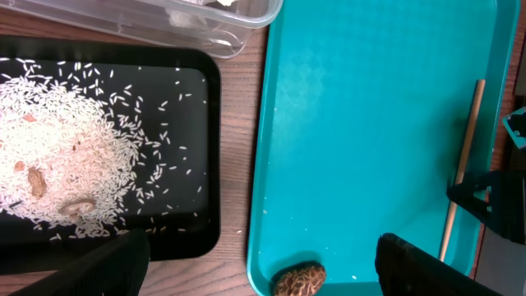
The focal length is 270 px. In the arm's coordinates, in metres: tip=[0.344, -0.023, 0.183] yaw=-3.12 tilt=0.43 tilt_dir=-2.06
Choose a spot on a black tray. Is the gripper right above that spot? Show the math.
Black tray: at (29, 254)
Spot straight below the gripper: (222, 165)
Error right in the image ≈ -0.176 m
Error up in the image ≈ -0.076 m
Image right, in the arm's axes = (cos(yaw), sin(yaw)) = (cos(-3.12), sin(-3.12)) = (-1.000, -0.022)
Image up, in the arm's axes = (-sin(yaw), cos(yaw)) = (0.022, -1.000)
Move = error right · image right + error up · image up = -0.176 · (-1.000, -0.022) + (-0.076) · (0.022, -1.000) = (0.174, 0.080) m
New position = tip + move = (0.344, -0.023) + (0.174, 0.080) = (0.518, 0.057) m
Length of the move = √(0.174² + 0.080²) = 0.192 m
Lined up (within 0.02 m)? 0.192 ≥ 0.02, so no
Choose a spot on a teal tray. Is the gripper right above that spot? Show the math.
Teal tray: at (379, 62)
Spot straight below the gripper: (222, 165)
Error right in the image ≈ 0.177 m
Error up in the image ≈ 0.116 m
Image right, in the arm's axes = (cos(yaw), sin(yaw)) = (cos(-3.12), sin(-3.12)) = (-1.000, -0.022)
Image up, in the arm's axes = (-sin(yaw), cos(yaw)) = (0.022, -1.000)
Move = error right · image right + error up · image up = 0.177 · (-1.000, -0.022) + 0.116 · (0.022, -1.000) = (-0.174, -0.120) m
New position = tip + move = (0.344, -0.023) + (-0.174, -0.120) = (0.170, -0.143) m
Length of the move = √((-0.174)² + (-0.120)²) = 0.211 m
Lined up (within 0.02 m)? 0.211 ≥ 0.02, so no
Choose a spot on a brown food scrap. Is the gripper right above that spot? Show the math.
Brown food scrap: at (35, 177)
Spot straight below the gripper: (222, 165)
Error right in the image ≈ -0.167 m
Error up in the image ≈ -0.005 m
Image right, in the arm's axes = (cos(yaw), sin(yaw)) = (cos(-3.12), sin(-3.12)) = (-1.000, -0.022)
Image up, in the arm's axes = (-sin(yaw), cos(yaw)) = (0.022, -1.000)
Move = error right · image right + error up · image up = -0.167 · (-1.000, -0.022) + (-0.005) · (0.022, -1.000) = (0.167, 0.009) m
New position = tip + move = (0.344, -0.023) + (0.167, 0.009) = (0.511, -0.014) m
Length of the move = √(0.167² + 0.009²) = 0.167 m
Lined up (within 0.02 m)? 0.167 ≥ 0.02, so no
